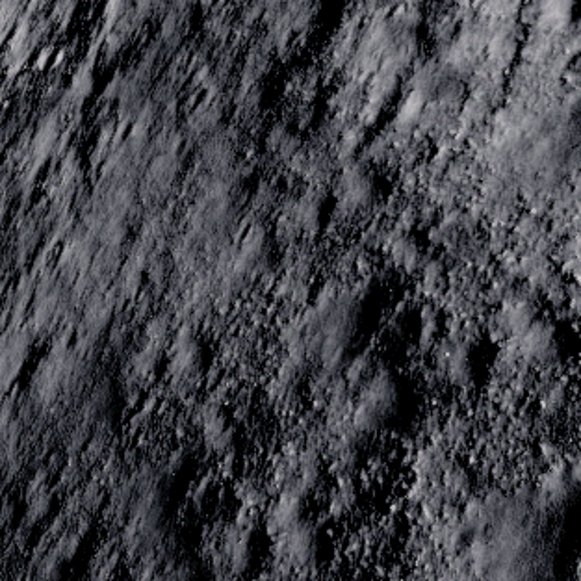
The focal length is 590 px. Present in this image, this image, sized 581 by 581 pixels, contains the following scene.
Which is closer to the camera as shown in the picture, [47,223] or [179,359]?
[179,359]

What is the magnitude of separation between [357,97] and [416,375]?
5882mm

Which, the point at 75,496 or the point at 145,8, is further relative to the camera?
the point at 145,8

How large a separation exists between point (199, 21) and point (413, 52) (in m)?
6.60

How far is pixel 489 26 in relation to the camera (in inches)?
438

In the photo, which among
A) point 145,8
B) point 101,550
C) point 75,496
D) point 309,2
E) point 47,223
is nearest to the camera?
point 101,550

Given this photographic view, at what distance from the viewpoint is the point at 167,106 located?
49.0ft

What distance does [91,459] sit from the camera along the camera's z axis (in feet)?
35.2

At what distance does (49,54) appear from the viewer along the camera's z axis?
1952 centimetres

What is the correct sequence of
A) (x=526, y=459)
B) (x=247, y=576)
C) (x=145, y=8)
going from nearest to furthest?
(x=526, y=459) < (x=247, y=576) < (x=145, y=8)

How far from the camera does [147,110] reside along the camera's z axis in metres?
15.3

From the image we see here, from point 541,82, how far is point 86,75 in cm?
1257

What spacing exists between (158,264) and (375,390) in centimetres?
586

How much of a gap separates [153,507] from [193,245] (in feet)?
17.0

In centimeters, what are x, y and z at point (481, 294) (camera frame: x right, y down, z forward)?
(266, 11, 841)

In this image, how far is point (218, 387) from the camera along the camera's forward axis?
997cm

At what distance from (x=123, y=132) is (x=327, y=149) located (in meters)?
6.29

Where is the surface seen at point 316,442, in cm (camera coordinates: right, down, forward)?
(38, 227, 849)

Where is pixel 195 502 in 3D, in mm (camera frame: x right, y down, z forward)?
(-1516, 3391, 9014)

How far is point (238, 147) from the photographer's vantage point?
12.9 metres

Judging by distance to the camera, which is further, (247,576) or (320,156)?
(320,156)

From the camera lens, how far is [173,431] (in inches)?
393

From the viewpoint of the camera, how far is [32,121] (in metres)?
18.0
